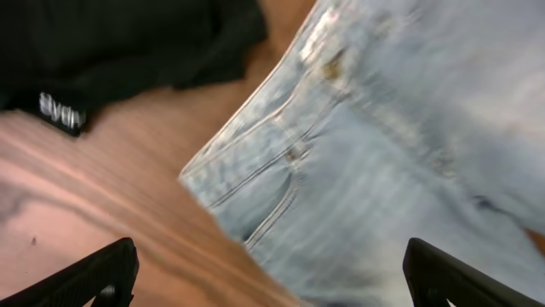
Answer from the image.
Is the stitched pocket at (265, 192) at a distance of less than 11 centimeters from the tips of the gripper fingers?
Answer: No
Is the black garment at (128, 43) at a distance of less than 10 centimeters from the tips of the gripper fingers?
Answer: No
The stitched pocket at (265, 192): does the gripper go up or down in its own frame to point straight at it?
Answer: Down
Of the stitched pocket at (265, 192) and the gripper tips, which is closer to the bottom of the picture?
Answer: The gripper tips
